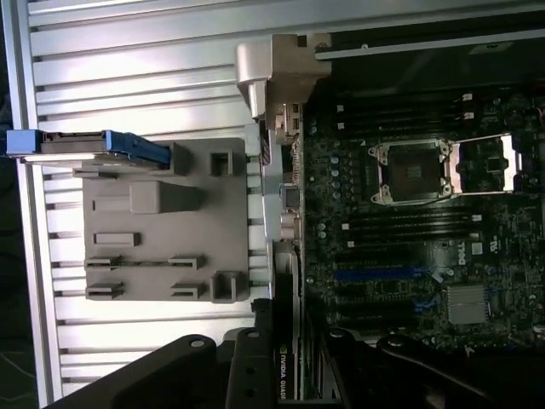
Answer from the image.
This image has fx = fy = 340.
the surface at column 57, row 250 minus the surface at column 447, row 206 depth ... 7cm
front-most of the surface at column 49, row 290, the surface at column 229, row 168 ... the surface at column 229, row 168
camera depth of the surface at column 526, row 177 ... 38cm
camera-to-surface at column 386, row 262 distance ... 40cm
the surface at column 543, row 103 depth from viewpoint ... 38cm
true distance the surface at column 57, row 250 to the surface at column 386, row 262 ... 43cm
